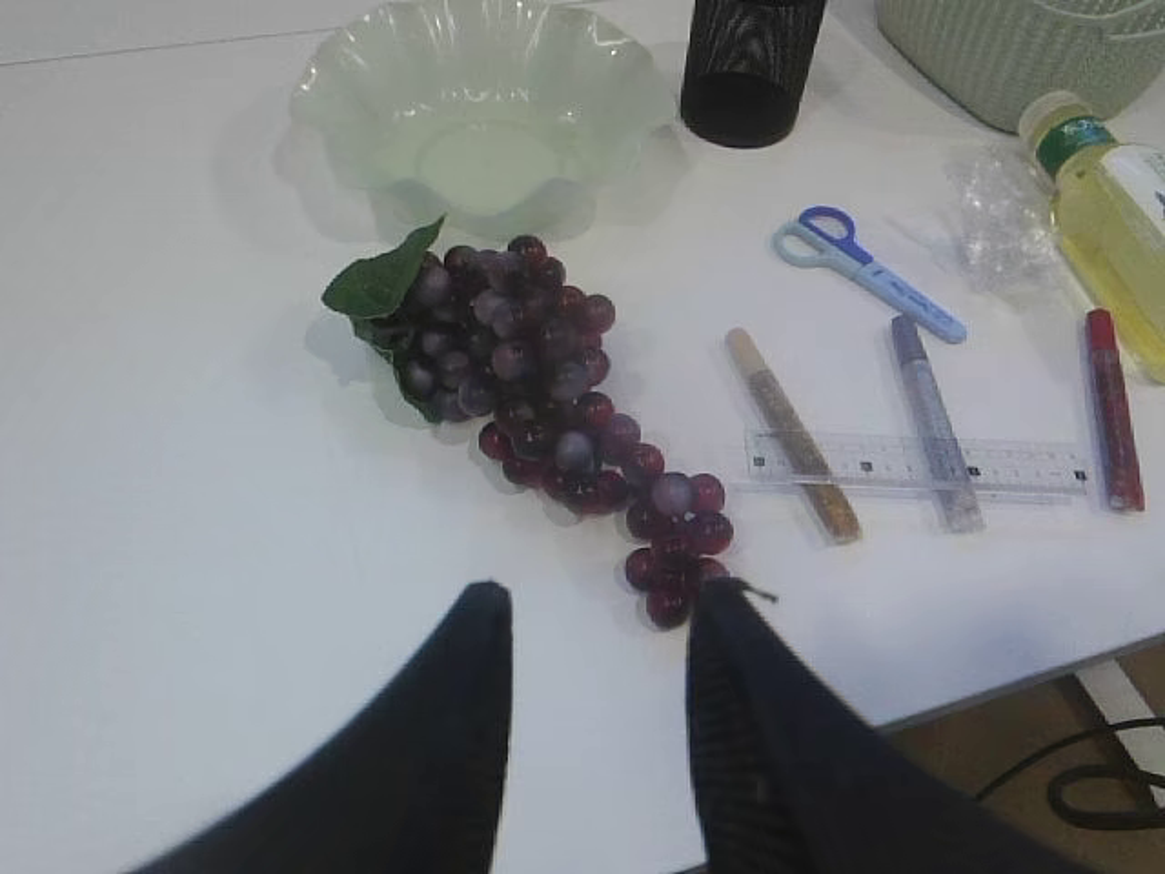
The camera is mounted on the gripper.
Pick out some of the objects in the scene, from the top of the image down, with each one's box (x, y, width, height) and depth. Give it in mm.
gray woven basket: [877, 0, 288, 131]; 591 mm
pale green bowl: [291, 0, 384, 239]; 603 mm
black cup: [681, 0, 144, 147]; 554 mm
yellow liquid bottle: [1019, 91, 146, 291]; 505 mm
clear plastic bag: [947, 146, 120, 158]; 547 mm
blue scissors: [772, 206, 195, 138]; 525 mm
purple grape bunch: [379, 235, 355, 393]; 395 mm
red pen: [1087, 308, 58, 204]; 434 mm
blue-gray pen: [892, 315, 93, 219]; 419 mm
brown pen: [726, 328, 135, 216]; 411 mm
clear plastic ruler: [745, 430, 345, 69]; 425 mm

